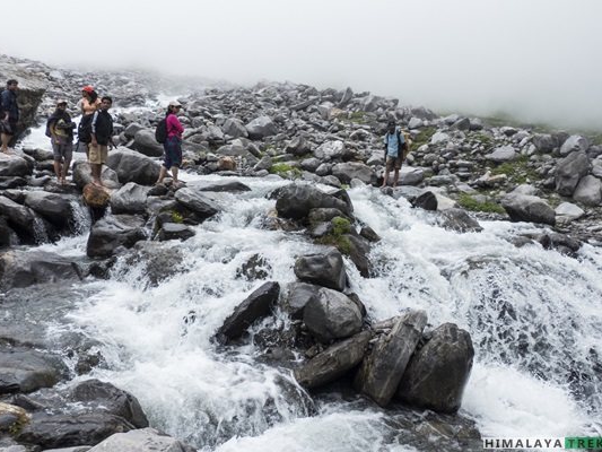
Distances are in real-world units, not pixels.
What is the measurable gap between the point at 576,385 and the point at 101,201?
1566 centimetres

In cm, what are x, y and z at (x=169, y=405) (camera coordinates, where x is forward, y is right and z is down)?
(860, -243, 332)

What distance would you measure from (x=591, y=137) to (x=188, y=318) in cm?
3613

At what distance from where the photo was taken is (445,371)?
9.34 meters

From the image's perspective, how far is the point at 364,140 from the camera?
31830 millimetres

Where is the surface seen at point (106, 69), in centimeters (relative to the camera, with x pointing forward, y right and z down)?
(5981, -2501, -2016)

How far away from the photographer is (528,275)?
45.2 ft

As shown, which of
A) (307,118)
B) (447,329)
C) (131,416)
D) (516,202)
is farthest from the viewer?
(307,118)

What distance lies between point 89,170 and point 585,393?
1776 cm

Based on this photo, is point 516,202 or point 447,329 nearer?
point 447,329

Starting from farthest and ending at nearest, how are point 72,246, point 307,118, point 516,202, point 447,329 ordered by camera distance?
point 307,118 > point 516,202 > point 72,246 > point 447,329

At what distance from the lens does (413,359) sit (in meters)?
9.54

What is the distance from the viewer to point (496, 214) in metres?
21.4

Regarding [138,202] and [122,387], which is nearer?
[122,387]

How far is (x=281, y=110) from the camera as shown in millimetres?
40412

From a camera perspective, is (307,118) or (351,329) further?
(307,118)

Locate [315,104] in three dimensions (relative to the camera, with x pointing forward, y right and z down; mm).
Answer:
(42543, 1361, -11222)

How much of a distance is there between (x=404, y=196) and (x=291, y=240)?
337 inches

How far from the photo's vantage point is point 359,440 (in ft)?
27.3

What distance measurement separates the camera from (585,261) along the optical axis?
15944mm

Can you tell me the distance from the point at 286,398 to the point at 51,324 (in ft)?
18.5

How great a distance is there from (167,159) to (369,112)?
85.7 ft

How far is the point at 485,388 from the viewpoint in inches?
409
